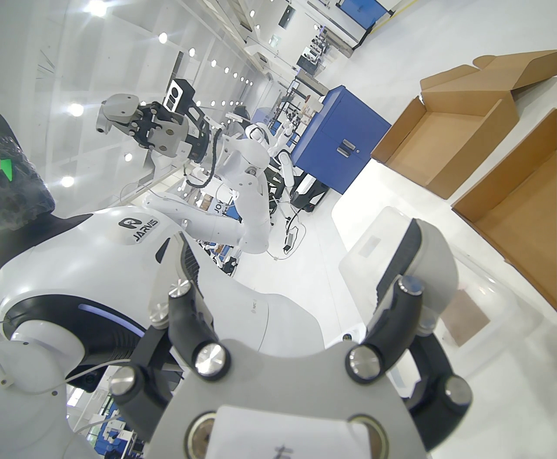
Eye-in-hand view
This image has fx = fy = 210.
Q1. When you look at this picture and think about how far things are from the camera, which would you say is nearer, the surface at (x=353, y=50) or the surface at (x=431, y=49)?
A1. surface at (x=431, y=49)

Q2. When you look at this picture and think about how far things are from the camera, which would you say is nearer, the surface at (x=349, y=131) or the surface at (x=221, y=44)?
A2. surface at (x=349, y=131)

Q3. When you look at this picture and think about how far things are from the camera, which would you say is nearer, the surface at (x=485, y=376) or the surface at (x=94, y=167)?
A3. surface at (x=485, y=376)

